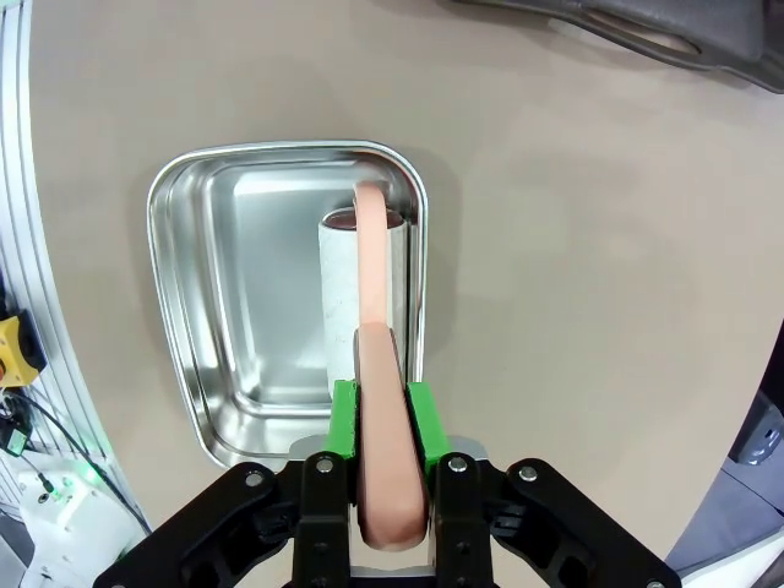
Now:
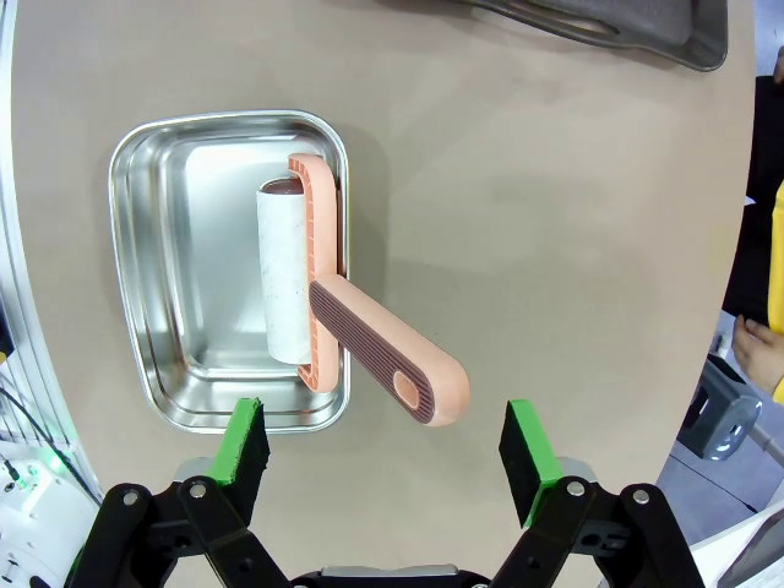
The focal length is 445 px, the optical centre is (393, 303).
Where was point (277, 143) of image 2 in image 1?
[341, 169]
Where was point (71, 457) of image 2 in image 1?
[108, 470]
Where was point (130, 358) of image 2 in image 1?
[175, 391]
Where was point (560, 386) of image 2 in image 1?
[622, 416]
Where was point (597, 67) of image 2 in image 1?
[675, 87]
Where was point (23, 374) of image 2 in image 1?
[57, 388]
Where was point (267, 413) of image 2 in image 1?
hidden
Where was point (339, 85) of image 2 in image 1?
[407, 103]
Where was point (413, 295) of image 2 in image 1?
[482, 330]
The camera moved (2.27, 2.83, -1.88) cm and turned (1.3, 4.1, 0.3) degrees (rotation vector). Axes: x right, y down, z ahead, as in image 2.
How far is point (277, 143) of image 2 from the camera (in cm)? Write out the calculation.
In image 1: (341, 169)
Lens distortion: too large to triangulate
Depth by eye ≈ 24.7 cm
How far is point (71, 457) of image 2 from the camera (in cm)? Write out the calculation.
In image 1: (108, 470)
Lens distortion: too large to triangulate
Depth by eye ≈ 48.2 cm
